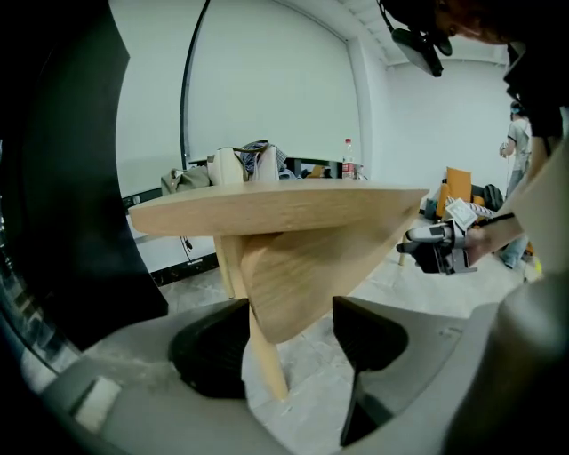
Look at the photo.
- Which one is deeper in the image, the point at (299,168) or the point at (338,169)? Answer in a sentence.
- Of the two, the point at (338,169) and the point at (299,168), the farther is the point at (338,169).
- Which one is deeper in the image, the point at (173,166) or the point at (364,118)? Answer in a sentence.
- Of the two, the point at (364,118) and the point at (173,166), the farther is the point at (364,118).
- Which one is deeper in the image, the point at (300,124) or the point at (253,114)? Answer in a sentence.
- Of the two, the point at (253,114) and the point at (300,124), the farther is the point at (300,124).
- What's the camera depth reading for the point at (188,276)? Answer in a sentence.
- The photo places the point at (188,276) at a depth of 626 millimetres.
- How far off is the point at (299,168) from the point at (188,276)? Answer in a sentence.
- Taking depth into account, the point at (188,276) and the point at (299,168) are 1115 millimetres apart.
